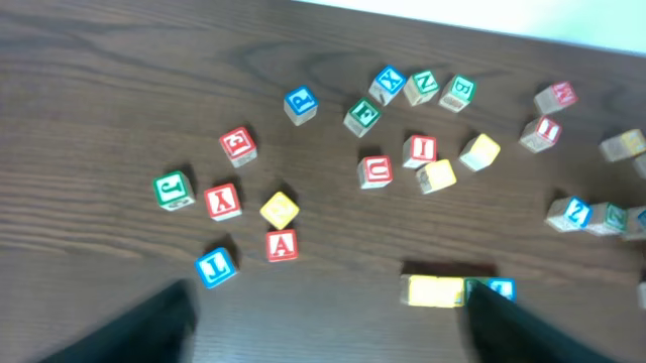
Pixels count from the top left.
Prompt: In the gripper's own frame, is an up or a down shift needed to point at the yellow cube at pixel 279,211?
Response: down

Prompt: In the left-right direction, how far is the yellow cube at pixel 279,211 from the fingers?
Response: 4.8 cm to the left

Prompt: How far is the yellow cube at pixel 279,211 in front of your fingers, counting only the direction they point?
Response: 22.5 cm

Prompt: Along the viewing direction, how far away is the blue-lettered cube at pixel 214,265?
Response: 32.4 cm

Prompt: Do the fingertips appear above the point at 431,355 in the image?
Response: yes

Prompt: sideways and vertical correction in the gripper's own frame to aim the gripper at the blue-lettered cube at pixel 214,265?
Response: 10.9 cm to the left / 14.5 cm down

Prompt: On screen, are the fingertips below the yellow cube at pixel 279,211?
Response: yes

